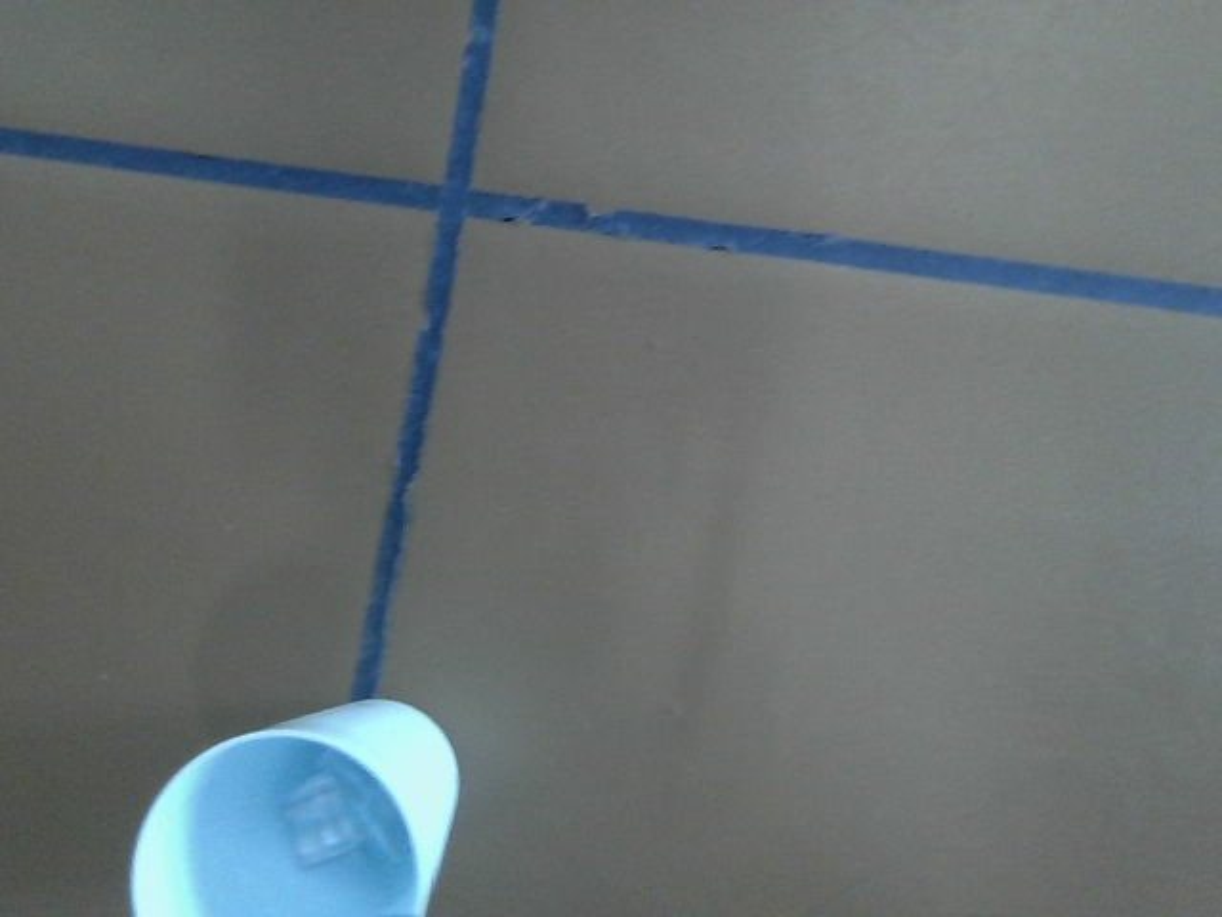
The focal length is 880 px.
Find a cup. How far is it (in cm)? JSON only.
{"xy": [319, 812], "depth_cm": 30.0}
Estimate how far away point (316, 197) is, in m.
0.32
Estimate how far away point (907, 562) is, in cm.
30.3
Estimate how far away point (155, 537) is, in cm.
31.6
